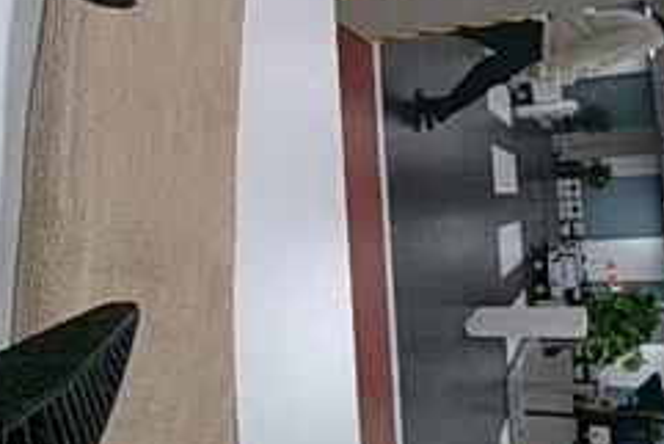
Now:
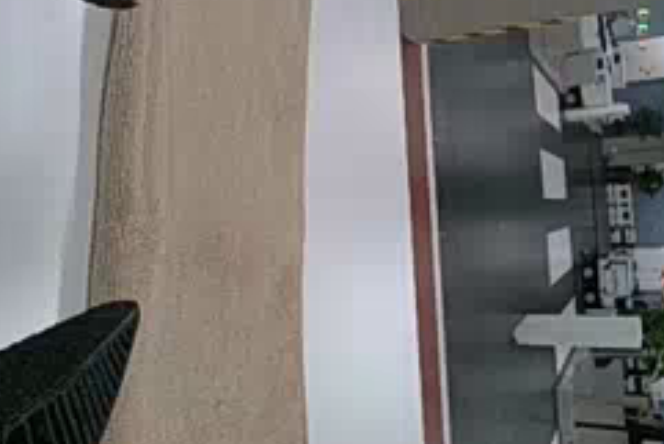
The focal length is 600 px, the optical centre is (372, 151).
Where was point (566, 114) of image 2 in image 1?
[517, 110]
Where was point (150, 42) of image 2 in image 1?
[76, 55]
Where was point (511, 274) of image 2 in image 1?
[462, 268]
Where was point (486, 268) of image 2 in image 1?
[438, 263]
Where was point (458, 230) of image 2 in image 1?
[410, 226]
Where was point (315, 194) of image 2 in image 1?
[249, 197]
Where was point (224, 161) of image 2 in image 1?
[153, 168]
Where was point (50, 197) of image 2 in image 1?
out of view
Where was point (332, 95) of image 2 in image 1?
[266, 100]
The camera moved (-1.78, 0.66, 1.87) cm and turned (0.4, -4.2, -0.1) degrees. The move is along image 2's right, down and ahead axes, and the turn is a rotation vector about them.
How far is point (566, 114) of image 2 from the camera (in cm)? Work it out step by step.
Same point in image 1: (517, 110)
Lens distortion: small
Without the rotation = (517, 110) rotated by (-0.4, 4.2, 0.1) degrees = (564, 114)
Shift in x = 564 − 566 = -2 px, too small to triangulate
Depth ≈ 855.9 cm
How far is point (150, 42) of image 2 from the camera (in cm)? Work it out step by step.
Same point in image 1: (76, 55)
Lens distortion: small
Without the rotation = (76, 55) rotated by (-0.4, 4.2, 0.1) degrees = (129, 62)
Shift in x = 129 − 150 = -21 px
Pixels from centre = 129 − 372 = -243 px
Depth = (focal length × move right − pixels from centre × move ahead) / shift = (600 × (-1.78) − (-243) × 1.87) / (-21) = (-1068 − (-454.41)) / (-21) = -613.59 / (-21) = 29.2 cm
